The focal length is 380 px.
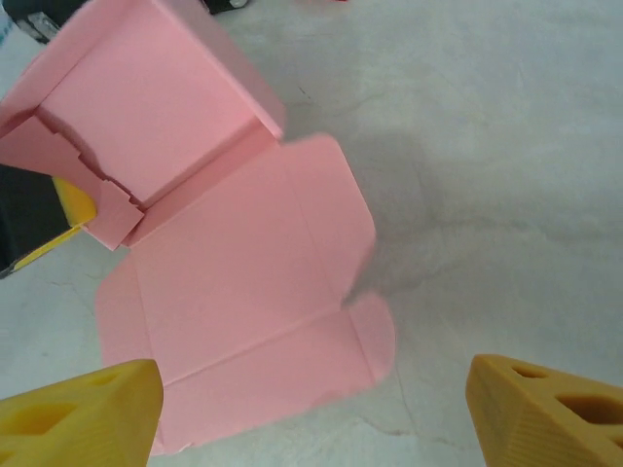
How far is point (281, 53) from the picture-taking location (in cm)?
33.6

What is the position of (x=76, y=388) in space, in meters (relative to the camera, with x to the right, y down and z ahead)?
(-0.046, 0.031, 0.075)

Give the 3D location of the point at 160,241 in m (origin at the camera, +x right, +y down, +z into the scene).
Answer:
(-0.100, 0.005, 0.260)

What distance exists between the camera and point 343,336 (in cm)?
18.1

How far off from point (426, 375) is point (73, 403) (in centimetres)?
18.3

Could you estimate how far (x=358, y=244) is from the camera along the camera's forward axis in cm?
18.2

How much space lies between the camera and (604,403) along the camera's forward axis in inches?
2.72

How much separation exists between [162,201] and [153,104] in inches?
2.76

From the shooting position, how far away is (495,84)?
25.5cm

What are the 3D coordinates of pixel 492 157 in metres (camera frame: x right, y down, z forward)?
(0.116, -0.049, 0.238)

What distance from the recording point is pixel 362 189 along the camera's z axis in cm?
26.3

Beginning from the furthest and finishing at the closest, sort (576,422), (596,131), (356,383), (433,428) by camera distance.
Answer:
(596,131) > (433,428) > (356,383) > (576,422)

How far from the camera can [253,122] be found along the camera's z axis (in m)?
0.24

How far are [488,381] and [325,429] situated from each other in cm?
15.9

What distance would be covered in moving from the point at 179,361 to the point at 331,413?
94mm

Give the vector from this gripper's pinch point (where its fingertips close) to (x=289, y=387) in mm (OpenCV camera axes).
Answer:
(-10, 41, 98)

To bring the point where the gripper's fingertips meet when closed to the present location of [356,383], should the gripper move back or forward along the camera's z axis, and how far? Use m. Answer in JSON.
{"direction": "forward", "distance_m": 0.085}

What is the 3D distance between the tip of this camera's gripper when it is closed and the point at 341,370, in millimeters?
93

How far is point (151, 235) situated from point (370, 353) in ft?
0.57

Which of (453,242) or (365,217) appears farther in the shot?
(453,242)

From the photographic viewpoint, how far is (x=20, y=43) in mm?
523

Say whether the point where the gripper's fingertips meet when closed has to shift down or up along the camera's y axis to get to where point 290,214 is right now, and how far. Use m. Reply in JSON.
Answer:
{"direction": "up", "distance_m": 0.046}

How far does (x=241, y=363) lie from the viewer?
0.20m

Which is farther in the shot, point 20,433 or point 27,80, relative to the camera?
point 27,80

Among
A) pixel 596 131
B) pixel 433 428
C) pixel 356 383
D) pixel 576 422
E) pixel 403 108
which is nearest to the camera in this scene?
pixel 576 422

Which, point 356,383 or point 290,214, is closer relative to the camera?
point 356,383
